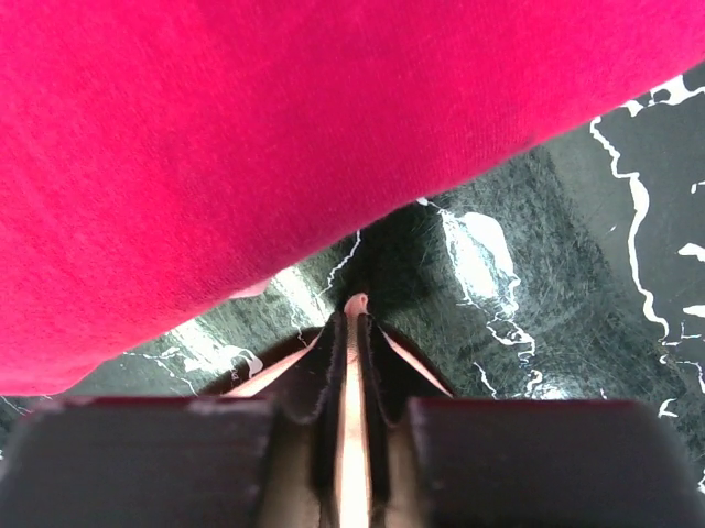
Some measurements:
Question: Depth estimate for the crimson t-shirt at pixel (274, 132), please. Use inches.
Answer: 2.3

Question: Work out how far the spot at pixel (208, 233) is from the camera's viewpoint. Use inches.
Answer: 2.6

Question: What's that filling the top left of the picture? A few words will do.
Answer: A bright pinkish-red piece of fabric

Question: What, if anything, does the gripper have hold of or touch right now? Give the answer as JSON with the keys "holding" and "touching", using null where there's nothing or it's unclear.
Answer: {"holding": null, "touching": null}

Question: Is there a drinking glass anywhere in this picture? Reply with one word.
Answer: No

